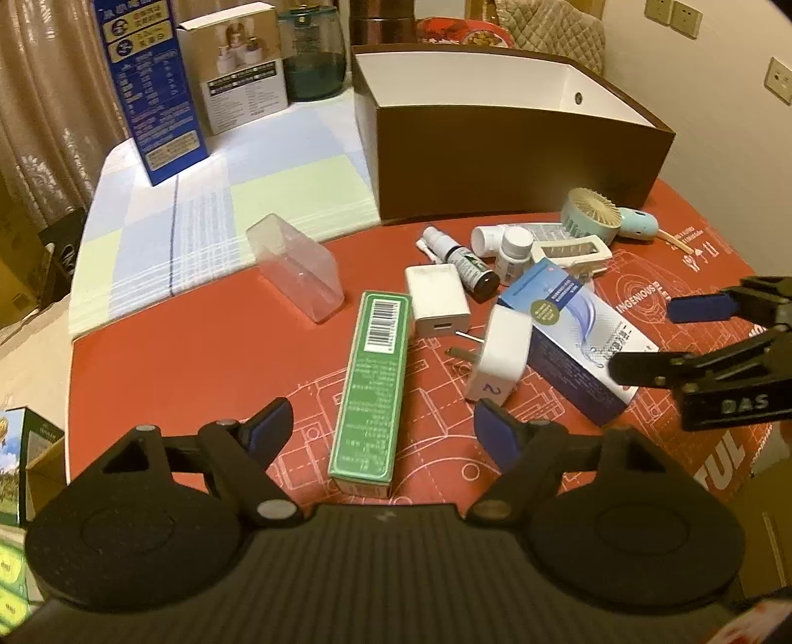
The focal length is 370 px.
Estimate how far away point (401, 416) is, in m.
0.238
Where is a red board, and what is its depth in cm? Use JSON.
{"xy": [223, 347], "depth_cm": 27.0}
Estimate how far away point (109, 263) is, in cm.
32.3
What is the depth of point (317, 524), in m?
0.056
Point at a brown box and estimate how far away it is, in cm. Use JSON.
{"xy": [466, 131], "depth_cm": 27.5}
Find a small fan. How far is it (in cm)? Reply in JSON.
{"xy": [587, 213], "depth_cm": 30.6}
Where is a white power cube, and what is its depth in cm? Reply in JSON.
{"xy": [441, 311], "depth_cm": 25.7}
